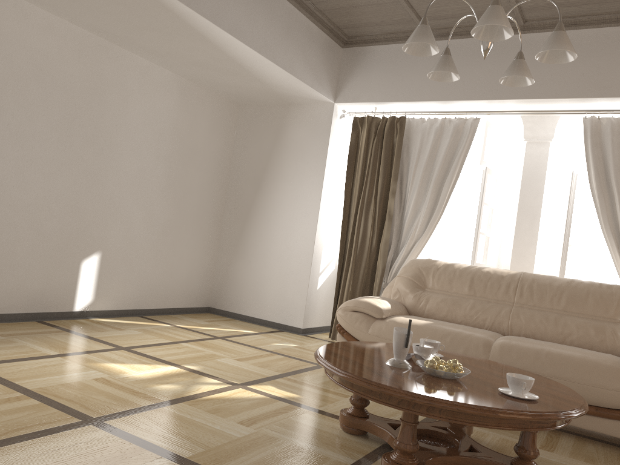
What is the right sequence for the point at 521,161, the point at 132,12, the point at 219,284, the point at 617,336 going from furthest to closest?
the point at 219,284 > the point at 521,161 > the point at 132,12 > the point at 617,336

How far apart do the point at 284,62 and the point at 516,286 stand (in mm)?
2569

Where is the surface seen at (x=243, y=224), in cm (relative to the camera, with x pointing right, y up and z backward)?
(-71, 9, -573)

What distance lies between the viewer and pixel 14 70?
3794 millimetres

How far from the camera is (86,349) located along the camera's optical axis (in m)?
3.45

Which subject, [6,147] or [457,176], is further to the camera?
[457,176]

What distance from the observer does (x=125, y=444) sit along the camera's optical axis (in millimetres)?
2062

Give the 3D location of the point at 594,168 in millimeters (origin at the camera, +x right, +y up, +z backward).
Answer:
(2239, 503, -4229)

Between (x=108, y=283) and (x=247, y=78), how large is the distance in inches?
87.0

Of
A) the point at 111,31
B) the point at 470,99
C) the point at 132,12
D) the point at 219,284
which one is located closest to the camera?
the point at 132,12

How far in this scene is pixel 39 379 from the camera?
270 cm

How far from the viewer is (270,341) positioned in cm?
466

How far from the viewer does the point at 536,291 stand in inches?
145

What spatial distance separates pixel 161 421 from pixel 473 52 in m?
3.90

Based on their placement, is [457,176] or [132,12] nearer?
[132,12]

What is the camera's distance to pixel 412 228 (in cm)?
501

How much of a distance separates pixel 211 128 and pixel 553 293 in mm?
3624

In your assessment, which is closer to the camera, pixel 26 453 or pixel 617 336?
pixel 26 453

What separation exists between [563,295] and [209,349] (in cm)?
252

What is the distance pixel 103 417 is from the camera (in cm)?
231

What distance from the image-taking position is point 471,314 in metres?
3.76

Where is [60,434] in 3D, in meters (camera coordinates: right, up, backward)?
(-0.96, -0.78, -2.07)

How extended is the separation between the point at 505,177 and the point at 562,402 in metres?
3.59
